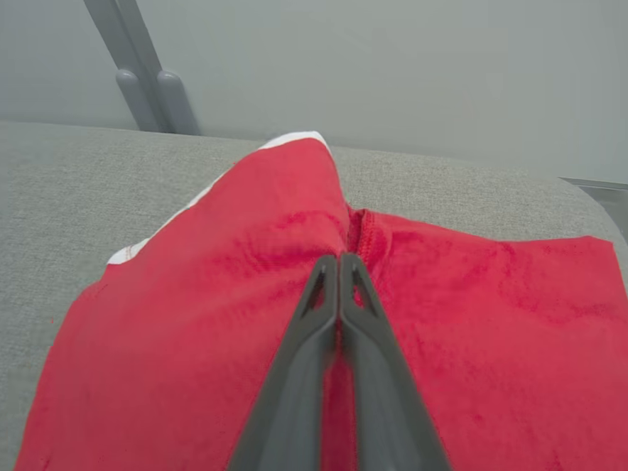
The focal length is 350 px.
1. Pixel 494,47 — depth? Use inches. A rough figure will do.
19 in
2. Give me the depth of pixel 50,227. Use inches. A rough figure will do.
10 in
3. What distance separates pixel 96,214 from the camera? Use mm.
267 mm
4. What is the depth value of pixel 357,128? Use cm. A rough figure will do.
63 cm
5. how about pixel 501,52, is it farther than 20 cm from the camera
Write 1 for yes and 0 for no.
1
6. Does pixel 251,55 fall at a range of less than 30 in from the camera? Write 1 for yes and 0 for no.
1
